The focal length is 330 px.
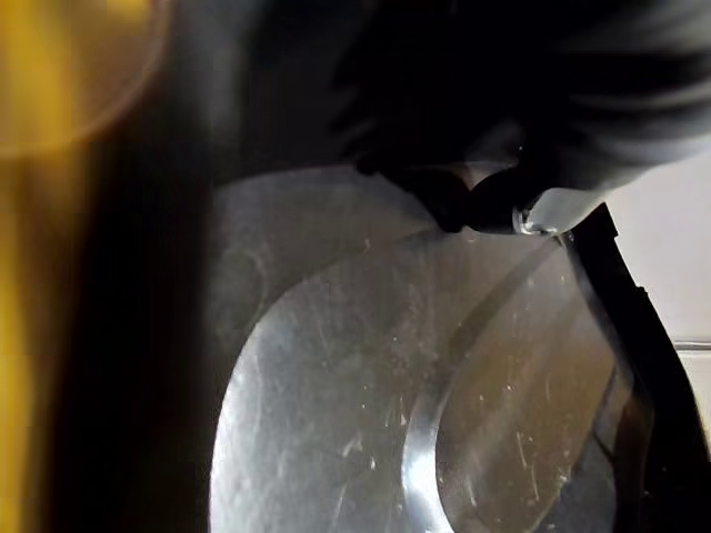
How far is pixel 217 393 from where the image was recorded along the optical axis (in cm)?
6.5

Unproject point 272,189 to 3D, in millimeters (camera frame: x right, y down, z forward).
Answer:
(-22, -20, 78)

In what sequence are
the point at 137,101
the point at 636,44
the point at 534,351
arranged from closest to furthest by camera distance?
the point at 636,44 → the point at 137,101 → the point at 534,351

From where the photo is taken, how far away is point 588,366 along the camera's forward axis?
155mm

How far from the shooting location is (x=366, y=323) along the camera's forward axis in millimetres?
90

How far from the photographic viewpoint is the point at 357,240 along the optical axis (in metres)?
0.090

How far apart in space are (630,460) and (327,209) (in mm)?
157

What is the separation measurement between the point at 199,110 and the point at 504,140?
6.9 cm

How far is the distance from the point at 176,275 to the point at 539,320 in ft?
0.435

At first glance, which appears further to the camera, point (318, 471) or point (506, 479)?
point (506, 479)

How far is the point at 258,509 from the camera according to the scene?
6.7 centimetres

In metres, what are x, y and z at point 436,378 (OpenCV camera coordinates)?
(0.022, 0.033, 0.108)

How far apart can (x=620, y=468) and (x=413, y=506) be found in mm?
99

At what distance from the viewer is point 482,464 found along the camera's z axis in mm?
111

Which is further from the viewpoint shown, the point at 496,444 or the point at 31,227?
the point at 496,444

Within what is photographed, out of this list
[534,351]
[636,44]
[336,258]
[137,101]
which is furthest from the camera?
[534,351]

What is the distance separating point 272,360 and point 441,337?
0.056m

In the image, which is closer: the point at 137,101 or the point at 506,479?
the point at 137,101

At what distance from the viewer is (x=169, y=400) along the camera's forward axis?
2.37 inches

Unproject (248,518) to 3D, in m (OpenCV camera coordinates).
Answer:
(-0.024, 0.048, 0.066)

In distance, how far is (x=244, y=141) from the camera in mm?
78

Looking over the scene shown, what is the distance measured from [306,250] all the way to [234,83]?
4.4 centimetres

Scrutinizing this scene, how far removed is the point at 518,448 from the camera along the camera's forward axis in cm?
12.2
